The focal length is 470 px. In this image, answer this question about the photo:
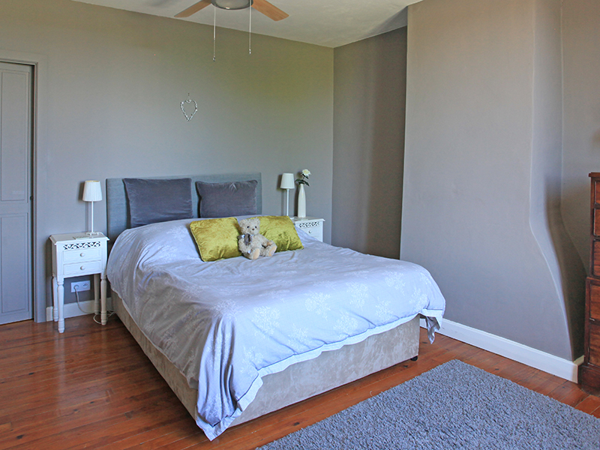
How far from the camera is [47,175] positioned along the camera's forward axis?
357 centimetres

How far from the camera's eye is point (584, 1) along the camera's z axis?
10.4ft

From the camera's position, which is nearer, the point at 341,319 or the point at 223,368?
the point at 223,368

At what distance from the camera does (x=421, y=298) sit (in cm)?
298

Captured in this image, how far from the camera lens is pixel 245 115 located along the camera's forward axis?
4597mm

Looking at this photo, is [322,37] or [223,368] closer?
[223,368]

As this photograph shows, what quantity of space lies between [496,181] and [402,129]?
131 cm

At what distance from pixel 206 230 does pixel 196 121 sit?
134cm

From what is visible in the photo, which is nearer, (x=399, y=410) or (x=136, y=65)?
(x=399, y=410)

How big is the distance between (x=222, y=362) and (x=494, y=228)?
7.13 ft

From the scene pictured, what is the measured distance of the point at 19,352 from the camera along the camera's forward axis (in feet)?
10.0

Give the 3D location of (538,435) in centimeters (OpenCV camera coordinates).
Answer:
(113, 100, 235)

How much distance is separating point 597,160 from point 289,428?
2540mm

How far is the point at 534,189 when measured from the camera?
10.4 ft

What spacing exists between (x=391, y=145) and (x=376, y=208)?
2.10 ft

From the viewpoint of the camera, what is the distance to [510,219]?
3251 mm

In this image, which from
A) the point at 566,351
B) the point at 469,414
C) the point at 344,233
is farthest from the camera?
the point at 344,233

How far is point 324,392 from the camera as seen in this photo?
2.70m

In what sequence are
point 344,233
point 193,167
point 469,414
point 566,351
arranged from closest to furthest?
point 469,414, point 566,351, point 193,167, point 344,233

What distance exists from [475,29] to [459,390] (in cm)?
240

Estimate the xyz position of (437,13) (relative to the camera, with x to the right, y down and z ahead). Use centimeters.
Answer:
(102, -158, 362)

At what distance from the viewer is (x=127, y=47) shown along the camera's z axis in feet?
12.6

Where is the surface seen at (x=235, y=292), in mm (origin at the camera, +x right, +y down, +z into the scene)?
(-337, 350, 2427)
